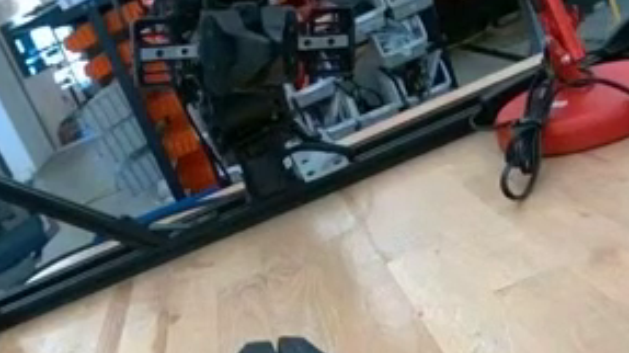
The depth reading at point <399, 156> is 30.3 in.
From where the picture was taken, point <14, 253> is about 130.7 in away.
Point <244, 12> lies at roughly 23.0 in from the camera.
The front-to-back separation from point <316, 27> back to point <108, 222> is 5.1 in.
